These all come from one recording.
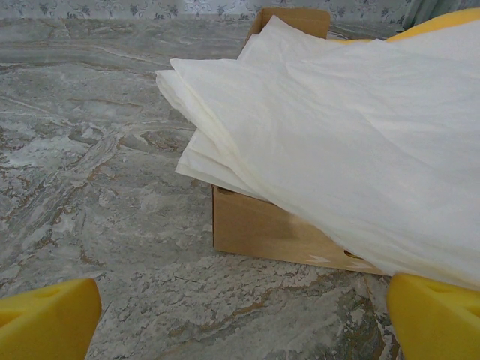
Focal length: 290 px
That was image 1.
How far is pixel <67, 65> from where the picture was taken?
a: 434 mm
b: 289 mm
b
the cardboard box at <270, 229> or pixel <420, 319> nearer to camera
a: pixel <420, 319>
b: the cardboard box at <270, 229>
a
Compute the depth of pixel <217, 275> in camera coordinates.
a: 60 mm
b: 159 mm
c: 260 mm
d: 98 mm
b
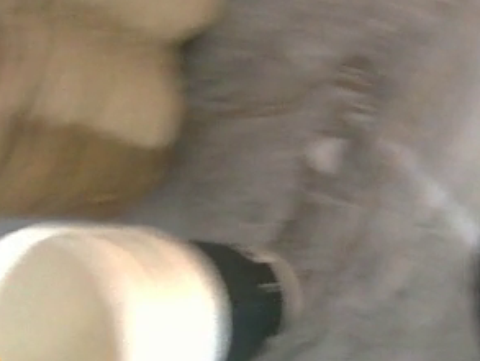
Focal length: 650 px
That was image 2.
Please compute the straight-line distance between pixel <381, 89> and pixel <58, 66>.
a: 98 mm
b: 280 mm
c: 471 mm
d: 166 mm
d
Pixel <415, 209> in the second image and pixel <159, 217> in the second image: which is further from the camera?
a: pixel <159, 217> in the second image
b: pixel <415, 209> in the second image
a
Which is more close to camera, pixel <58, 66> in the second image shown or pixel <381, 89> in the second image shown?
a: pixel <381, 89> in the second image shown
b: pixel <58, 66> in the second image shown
b
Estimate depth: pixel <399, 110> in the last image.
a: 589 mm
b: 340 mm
b
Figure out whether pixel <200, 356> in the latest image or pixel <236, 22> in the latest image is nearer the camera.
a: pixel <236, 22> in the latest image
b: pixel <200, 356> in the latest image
b
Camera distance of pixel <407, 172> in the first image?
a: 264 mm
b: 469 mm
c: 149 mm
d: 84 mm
c
